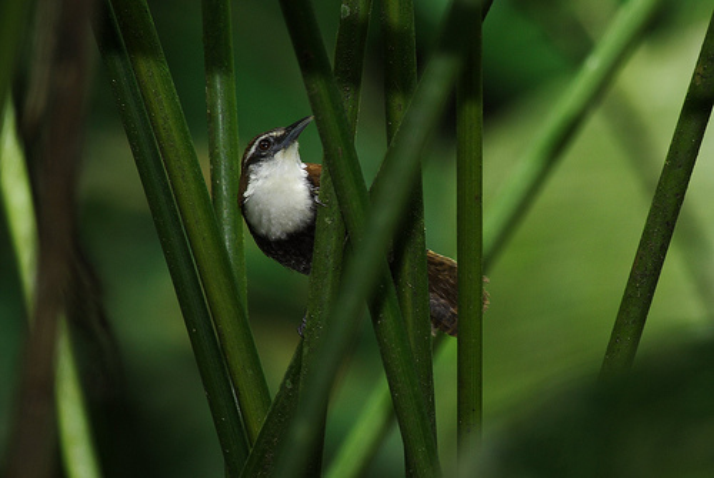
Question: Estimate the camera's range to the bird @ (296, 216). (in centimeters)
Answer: around 60.6 centimeters

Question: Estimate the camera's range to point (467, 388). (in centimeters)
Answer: around 39.1 centimeters

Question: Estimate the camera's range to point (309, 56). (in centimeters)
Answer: around 34.9 centimeters

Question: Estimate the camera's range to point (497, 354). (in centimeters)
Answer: around 70.5 centimeters

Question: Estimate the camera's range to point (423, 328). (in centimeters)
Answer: around 39.1 centimeters

